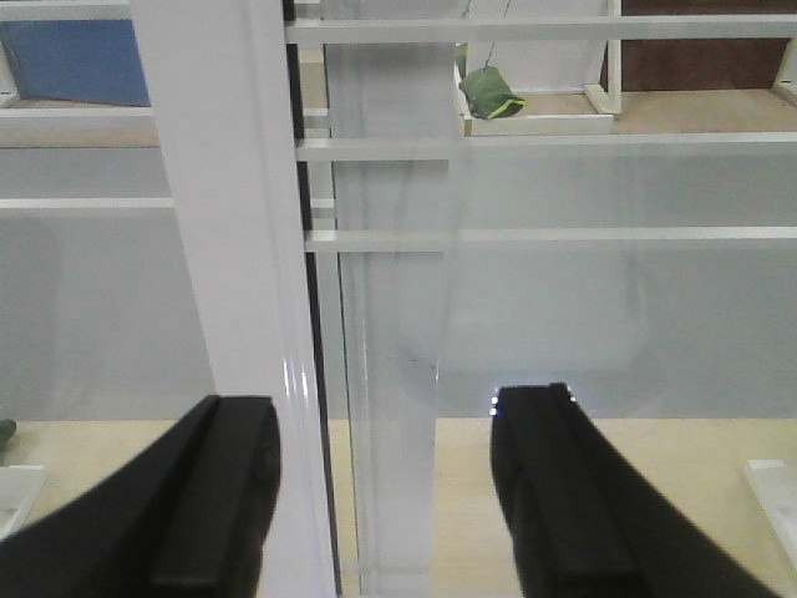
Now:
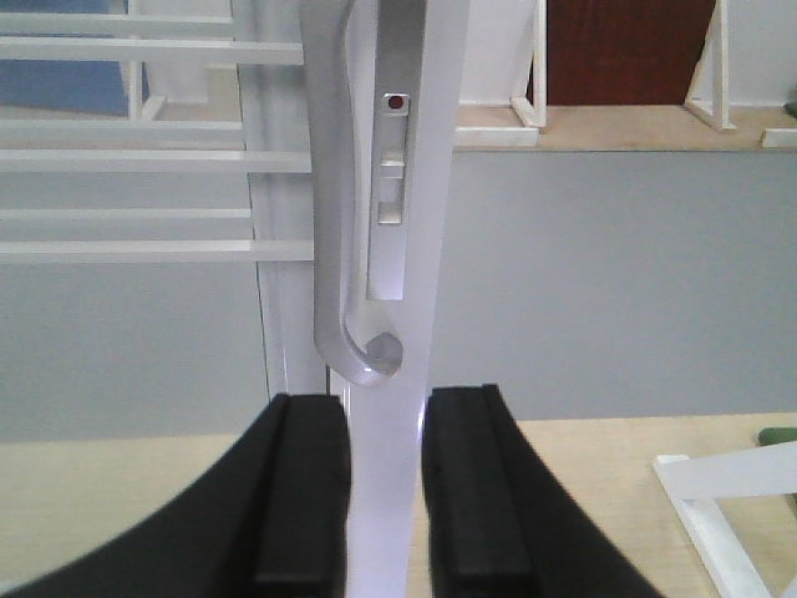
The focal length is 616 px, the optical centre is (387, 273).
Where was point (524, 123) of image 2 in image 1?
[598, 110]
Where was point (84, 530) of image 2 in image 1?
hidden
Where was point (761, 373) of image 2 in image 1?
out of view
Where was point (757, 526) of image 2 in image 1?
out of view
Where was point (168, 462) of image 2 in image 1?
hidden
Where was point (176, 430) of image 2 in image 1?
hidden
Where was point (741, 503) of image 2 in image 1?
out of view
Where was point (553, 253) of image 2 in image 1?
[631, 245]
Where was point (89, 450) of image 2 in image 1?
hidden
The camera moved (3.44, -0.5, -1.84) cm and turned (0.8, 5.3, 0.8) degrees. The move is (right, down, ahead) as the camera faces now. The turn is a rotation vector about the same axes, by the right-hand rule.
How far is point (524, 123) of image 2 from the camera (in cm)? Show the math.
In image 1: (598, 110)
Lens distortion: small
Without the rotation = (598, 110) rotated by (-0.8, -5.3, -0.8) degrees = (533, 121)
Shift in x = 533 - 524 = 9 px, too small to triangulate
Depth by eye ≈ 285.0 cm
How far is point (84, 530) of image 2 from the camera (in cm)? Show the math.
In image 1: hidden, so can't triangulate
Depth by eye ≈ 110.6 cm
